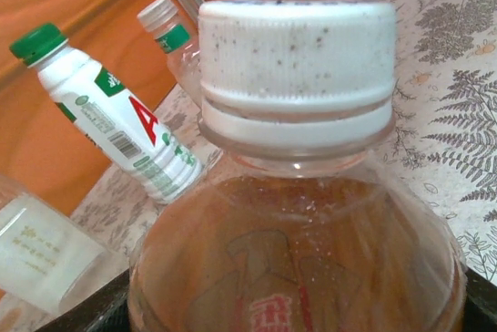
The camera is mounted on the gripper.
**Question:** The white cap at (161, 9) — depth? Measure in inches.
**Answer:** 14.3in

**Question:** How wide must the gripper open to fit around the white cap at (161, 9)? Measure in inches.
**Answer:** 1.0in

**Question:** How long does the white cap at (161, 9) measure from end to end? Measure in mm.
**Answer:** 39mm

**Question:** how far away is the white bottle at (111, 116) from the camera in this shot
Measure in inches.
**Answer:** 12.6in

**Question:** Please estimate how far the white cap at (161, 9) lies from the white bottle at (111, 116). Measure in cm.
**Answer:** 12.4cm

